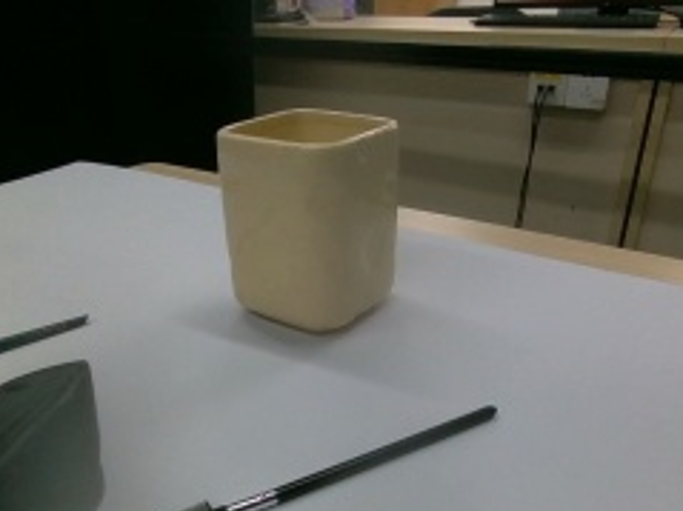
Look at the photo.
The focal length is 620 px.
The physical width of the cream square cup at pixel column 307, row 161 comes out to 10cm.
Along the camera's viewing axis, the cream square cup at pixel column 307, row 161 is 30cm out.
